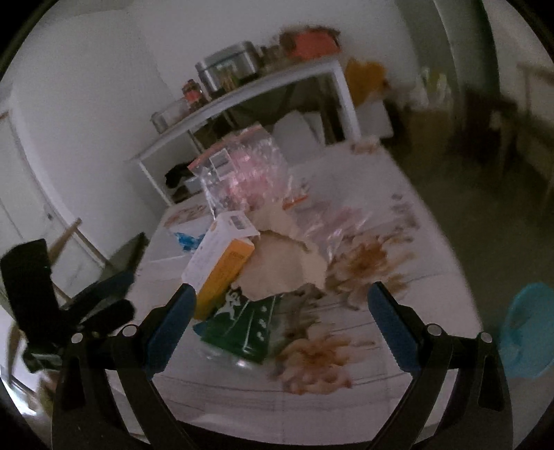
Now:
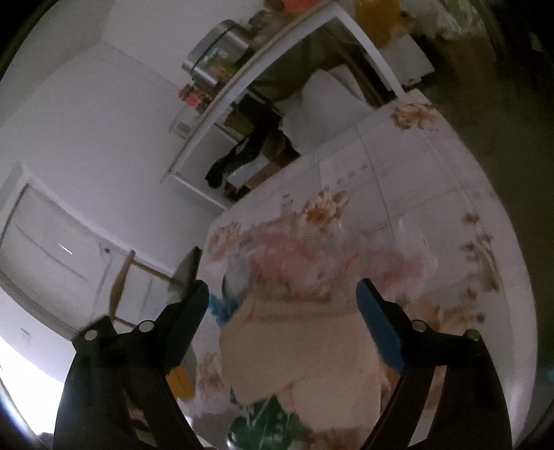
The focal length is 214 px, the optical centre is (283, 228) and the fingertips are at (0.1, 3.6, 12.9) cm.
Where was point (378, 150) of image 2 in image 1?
[333, 164]
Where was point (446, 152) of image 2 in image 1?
[384, 167]
